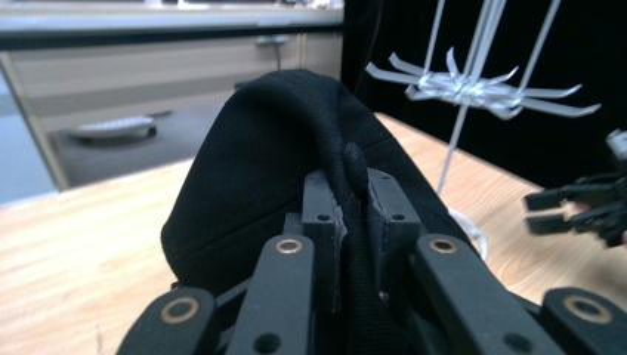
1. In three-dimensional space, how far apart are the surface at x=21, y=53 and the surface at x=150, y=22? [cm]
41.6 cm
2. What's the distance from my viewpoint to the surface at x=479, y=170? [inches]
23.3 in
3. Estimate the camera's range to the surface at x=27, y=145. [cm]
110.4 cm
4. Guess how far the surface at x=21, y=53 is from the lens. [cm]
105.8 cm
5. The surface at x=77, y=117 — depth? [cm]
123.9 cm
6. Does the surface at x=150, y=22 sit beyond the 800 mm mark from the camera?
yes
